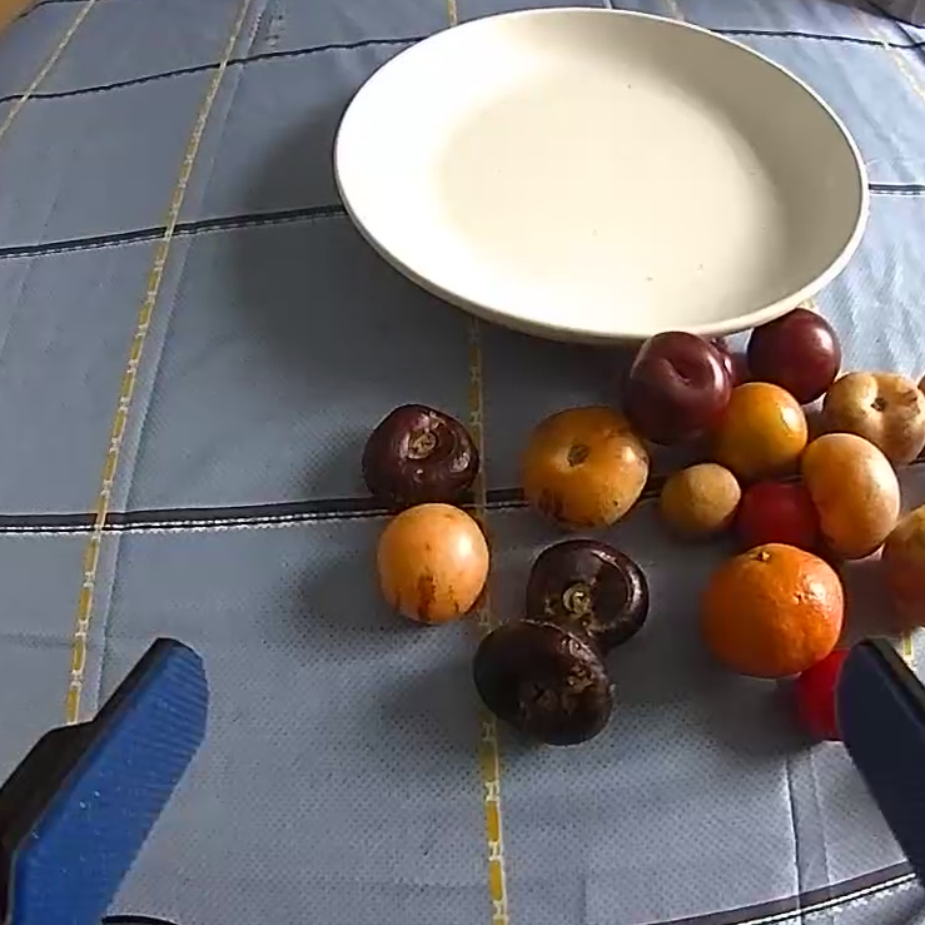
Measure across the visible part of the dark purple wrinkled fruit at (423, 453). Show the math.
Actual size ~ 4.2 cm
Edges: (362, 461), (475, 448)
Size in the image = sqrt((475 - 362)**2 + (461 - 448)**2) = 114 px
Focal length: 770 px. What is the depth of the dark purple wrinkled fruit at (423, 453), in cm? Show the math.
Depth = focal length * actual size / size in the image = 770 * 4.2 / 114 = 28.4 cm
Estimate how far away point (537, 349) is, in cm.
32.6
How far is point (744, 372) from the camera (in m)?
0.307
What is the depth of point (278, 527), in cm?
28.4
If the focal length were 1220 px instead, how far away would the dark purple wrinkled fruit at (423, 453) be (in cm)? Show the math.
Depth = focal length * actual size / size in the image = 1220 * 4.2 / 114 = 44.9 cm
